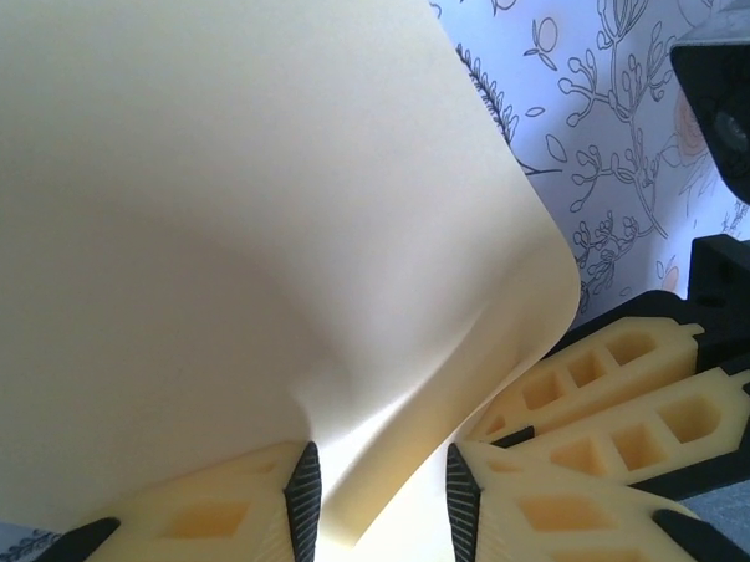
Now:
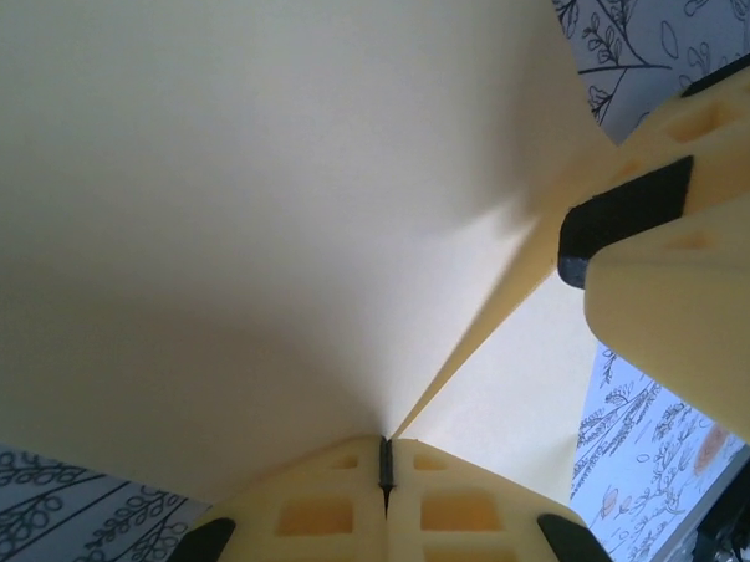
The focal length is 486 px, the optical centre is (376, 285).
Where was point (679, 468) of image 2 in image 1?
hidden
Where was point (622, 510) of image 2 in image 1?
out of view
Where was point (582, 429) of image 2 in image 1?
hidden
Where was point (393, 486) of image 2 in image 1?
on the gripper
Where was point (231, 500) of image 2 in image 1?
on the gripper
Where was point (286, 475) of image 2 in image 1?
on the gripper
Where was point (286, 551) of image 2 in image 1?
on the gripper
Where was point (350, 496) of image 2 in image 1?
on the gripper
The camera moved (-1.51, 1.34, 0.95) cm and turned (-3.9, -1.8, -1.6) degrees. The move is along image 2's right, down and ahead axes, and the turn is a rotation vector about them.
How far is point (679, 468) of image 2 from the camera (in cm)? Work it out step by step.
In image 1: hidden, so can't triangulate
Depth: about 23.0 cm
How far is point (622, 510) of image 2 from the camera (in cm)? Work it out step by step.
In image 1: out of view, so can't triangulate
Depth: about 20.0 cm
